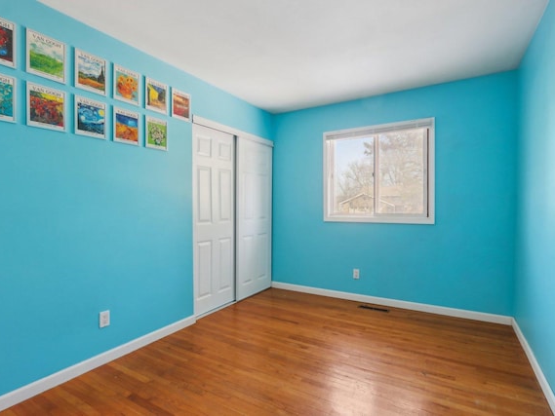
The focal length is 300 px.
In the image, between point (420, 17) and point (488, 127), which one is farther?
point (488, 127)

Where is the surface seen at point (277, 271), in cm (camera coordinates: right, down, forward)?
(0, 93, 442)

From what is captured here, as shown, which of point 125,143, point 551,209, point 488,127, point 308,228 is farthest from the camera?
point 308,228

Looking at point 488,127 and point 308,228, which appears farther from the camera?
point 308,228

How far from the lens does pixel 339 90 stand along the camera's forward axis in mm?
3487

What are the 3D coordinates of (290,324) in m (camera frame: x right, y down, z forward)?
(0.13, 1.18, 3.06)

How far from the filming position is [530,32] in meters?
2.30

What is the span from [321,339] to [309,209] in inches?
71.6

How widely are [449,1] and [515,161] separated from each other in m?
1.79

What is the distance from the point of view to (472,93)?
3138 mm

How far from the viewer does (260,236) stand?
422 cm

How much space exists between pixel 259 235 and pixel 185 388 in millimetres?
2370

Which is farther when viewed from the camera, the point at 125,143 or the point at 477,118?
the point at 477,118

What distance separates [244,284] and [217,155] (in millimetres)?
1678

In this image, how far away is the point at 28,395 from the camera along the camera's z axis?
190 cm

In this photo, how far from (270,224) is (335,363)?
2.36 metres

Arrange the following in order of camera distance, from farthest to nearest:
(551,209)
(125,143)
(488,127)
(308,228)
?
(308,228)
(488,127)
(125,143)
(551,209)

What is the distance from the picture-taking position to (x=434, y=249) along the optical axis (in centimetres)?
334

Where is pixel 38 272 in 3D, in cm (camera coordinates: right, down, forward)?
(-154, 42, 196)

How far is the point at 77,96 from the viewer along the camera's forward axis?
7.09ft

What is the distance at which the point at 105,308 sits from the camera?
234 centimetres

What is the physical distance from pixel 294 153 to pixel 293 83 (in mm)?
1130

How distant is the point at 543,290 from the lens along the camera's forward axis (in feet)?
6.60
